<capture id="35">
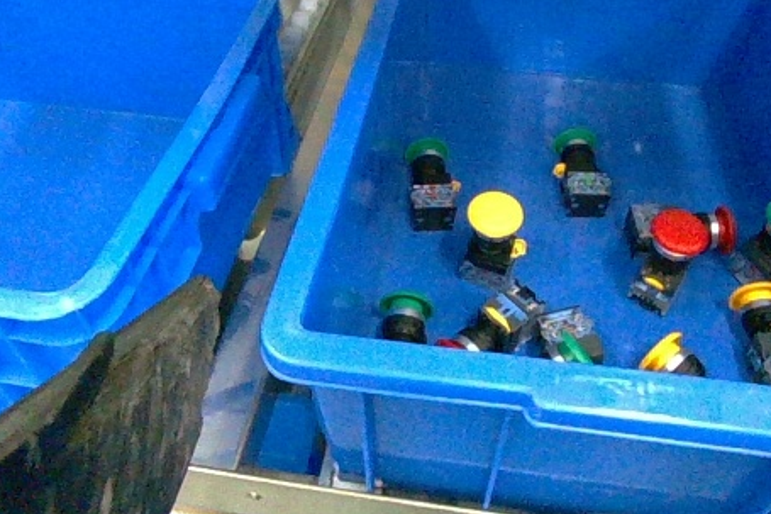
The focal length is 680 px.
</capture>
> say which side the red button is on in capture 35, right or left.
right
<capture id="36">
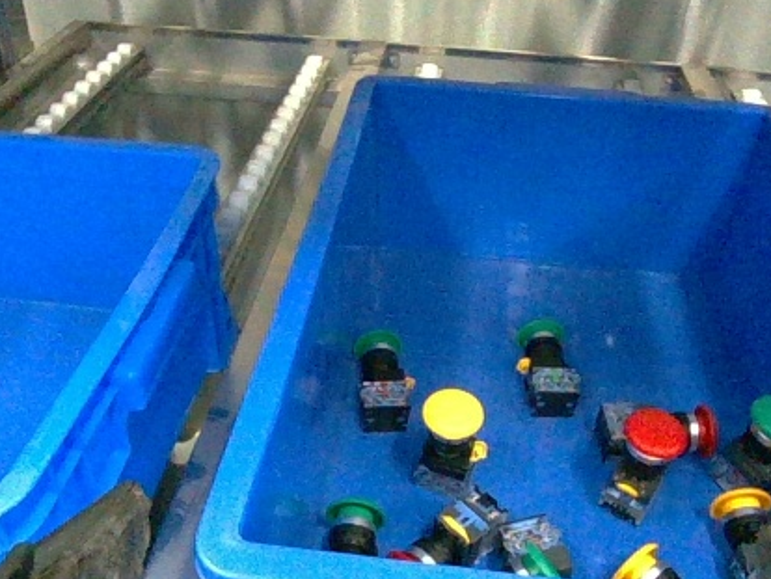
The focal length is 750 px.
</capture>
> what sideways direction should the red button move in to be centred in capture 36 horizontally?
left
